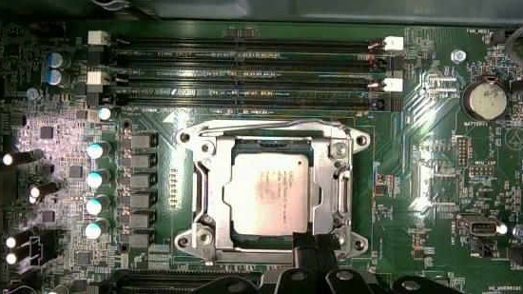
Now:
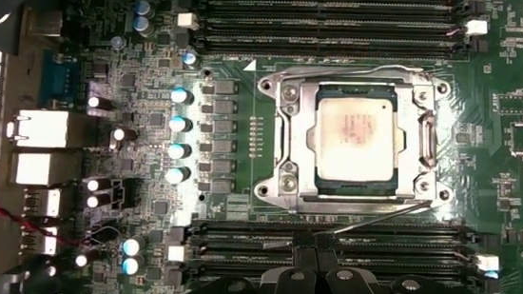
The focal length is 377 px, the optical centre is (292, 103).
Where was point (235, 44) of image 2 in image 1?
[152, 96]
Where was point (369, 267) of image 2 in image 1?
out of view
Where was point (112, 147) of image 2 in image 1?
[33, 200]
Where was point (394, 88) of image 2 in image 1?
[311, 142]
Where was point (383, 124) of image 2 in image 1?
[299, 179]
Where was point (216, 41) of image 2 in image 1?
[133, 93]
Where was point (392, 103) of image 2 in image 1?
[308, 158]
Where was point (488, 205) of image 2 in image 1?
[403, 254]
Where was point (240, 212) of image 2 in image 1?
[161, 262]
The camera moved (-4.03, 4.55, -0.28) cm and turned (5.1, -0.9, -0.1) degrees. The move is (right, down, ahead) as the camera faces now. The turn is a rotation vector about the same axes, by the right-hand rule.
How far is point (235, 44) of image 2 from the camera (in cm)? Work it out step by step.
Same point in image 1: (152, 96)
Lens distortion: small
With the camera's turn undone = (152, 96) rotated by (-5.1, 0.9, 0.1) degrees = (158, 129)
Shift in y = 129 - 44 = 85 px
Pixels from centre = 129 - 103 = 26 px
Depth = (focal length × move down - pixels from centre × move ahead) / shift = (377 × 4.55 - 26 × (-0.28)) / 85 = (1715.35 - (-7.28)) / 85 = 1722.63 / 85 = 20.3 cm
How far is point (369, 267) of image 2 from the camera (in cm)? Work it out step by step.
Same point in image 1: out of view, so can't triangulate
Estimated depth ≈ 18.9 cm
